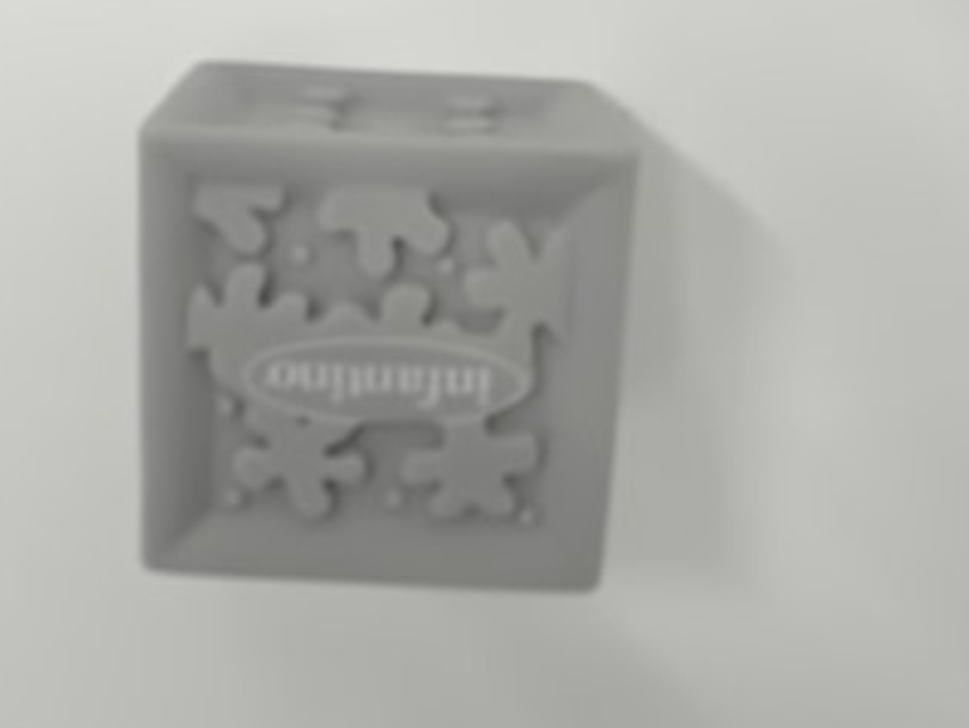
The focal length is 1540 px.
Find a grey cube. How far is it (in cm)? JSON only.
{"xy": [388, 254], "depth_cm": 17.1}
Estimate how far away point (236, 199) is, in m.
0.17
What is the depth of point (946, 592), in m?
0.24
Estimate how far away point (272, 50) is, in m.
0.21
